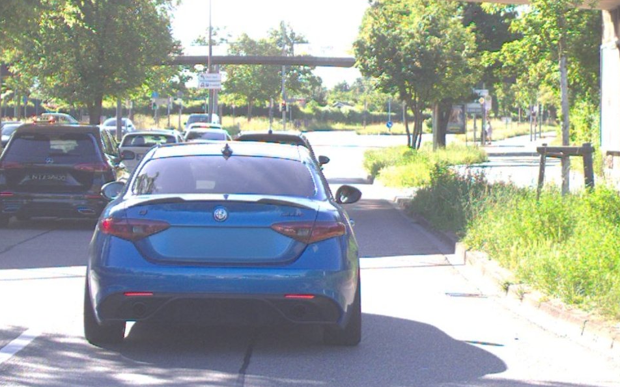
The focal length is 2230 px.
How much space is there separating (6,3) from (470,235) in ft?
90.2

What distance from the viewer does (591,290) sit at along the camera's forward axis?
18345 millimetres

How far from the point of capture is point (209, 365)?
14.3 meters

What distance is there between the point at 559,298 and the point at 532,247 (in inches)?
122

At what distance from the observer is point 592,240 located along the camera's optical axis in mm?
21765

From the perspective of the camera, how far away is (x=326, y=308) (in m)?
14.1

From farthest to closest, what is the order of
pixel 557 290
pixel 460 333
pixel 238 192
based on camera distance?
pixel 557 290, pixel 460 333, pixel 238 192

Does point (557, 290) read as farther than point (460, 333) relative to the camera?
Yes

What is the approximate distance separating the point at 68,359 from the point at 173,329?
0.80 metres

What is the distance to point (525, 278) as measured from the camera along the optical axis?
2181 centimetres

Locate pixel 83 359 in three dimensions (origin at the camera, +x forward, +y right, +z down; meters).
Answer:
(14.46, -1.47, 1.07)

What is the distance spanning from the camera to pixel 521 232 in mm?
23744

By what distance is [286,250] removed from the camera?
14069 mm

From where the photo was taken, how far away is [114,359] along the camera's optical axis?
1462 centimetres

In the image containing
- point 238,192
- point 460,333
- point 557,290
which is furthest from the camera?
point 557,290

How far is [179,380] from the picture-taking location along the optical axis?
1340cm

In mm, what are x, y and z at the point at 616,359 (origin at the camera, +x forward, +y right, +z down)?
(15492, 2126, 1144)

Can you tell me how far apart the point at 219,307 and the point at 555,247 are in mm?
7605

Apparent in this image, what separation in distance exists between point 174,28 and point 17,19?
2079 cm

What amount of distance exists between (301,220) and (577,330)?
14.8 ft

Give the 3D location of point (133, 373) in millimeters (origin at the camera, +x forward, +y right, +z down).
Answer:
(13764, -1084, 1103)

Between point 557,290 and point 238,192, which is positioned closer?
point 238,192
